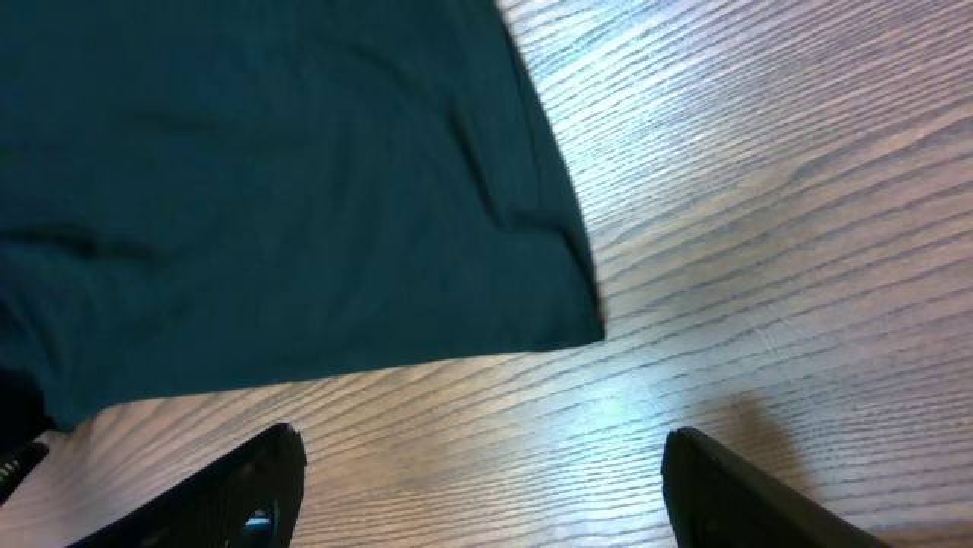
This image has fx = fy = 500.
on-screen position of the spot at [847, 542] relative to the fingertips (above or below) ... below
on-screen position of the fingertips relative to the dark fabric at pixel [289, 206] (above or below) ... below
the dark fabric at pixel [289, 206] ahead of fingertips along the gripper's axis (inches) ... 8.5
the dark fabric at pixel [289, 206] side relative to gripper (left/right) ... left
